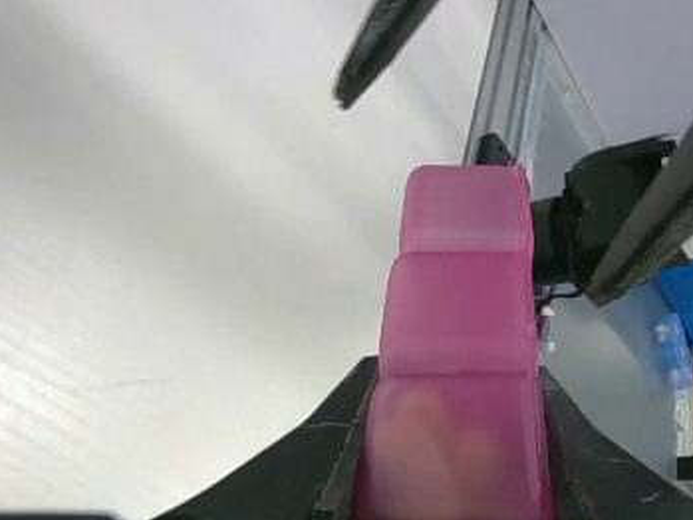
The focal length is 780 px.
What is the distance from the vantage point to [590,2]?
743 millimetres

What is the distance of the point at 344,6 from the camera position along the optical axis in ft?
1.590

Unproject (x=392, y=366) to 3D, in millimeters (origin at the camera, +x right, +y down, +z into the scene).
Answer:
(7, 15, 108)

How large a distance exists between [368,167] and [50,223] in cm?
21.7

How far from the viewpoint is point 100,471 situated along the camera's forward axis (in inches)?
11.66

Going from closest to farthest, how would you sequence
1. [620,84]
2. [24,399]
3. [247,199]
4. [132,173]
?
[24,399] → [132,173] → [247,199] → [620,84]

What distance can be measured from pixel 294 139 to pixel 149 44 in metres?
0.095

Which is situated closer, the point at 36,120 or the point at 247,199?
the point at 36,120

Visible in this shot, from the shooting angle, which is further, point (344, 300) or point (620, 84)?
point (620, 84)

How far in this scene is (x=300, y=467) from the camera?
0.094 m

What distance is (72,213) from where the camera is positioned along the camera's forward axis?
0.308 meters

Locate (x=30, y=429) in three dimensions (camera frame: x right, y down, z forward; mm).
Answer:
(-107, 58, 279)

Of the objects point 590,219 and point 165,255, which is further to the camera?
point 590,219

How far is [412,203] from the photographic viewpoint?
13.7cm

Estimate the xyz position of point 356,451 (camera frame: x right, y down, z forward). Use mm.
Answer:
(1, 25, 100)

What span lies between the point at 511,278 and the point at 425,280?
13 mm

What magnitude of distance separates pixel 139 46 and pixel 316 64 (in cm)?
12.7

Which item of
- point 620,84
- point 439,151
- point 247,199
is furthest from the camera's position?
point 620,84

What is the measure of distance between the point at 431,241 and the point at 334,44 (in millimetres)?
363

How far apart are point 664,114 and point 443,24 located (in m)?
0.365

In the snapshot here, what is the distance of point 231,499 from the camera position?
0.084 metres

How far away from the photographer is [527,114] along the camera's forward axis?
687 millimetres

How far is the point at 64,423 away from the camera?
0.289 m
